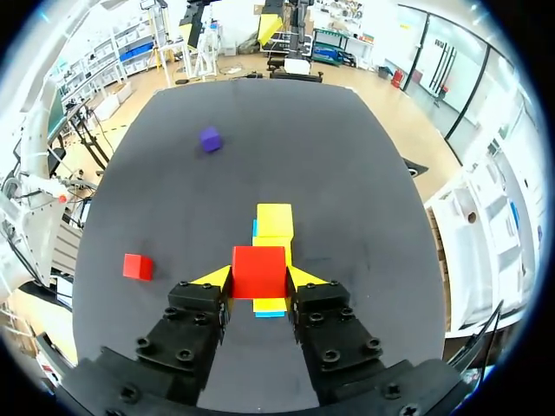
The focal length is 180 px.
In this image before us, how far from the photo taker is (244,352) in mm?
161

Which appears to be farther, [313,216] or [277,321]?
[313,216]

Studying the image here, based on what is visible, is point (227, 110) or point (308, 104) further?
point (308, 104)

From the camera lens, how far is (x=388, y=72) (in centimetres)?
274.7

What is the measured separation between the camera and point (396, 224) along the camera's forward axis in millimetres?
252

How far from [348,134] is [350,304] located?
33.4cm

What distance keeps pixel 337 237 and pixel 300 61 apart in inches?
97.55

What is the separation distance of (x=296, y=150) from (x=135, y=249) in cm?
31.5

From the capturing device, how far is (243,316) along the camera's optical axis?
18.5 cm

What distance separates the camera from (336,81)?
7.384 ft

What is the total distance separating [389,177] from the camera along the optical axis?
0.30 metres

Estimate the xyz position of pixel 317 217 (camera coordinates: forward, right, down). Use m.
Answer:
(0.255, 0.074, 0.023)

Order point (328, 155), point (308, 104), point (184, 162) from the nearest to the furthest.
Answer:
point (184, 162) < point (328, 155) < point (308, 104)

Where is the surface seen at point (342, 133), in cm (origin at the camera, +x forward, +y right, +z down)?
(35.6, 16.6, -14.8)

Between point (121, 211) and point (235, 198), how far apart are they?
20.5cm

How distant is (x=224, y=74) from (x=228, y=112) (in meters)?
2.51

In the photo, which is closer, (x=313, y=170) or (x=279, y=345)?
(x=279, y=345)

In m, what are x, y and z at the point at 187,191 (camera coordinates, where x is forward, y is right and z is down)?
(0.268, -0.122, -0.015)

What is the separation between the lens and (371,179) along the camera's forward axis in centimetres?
29.7

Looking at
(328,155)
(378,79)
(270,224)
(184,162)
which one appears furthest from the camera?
(378,79)

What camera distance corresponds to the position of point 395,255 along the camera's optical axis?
22.6 centimetres

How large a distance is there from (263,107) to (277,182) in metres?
0.22

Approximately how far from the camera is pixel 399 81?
2.59m
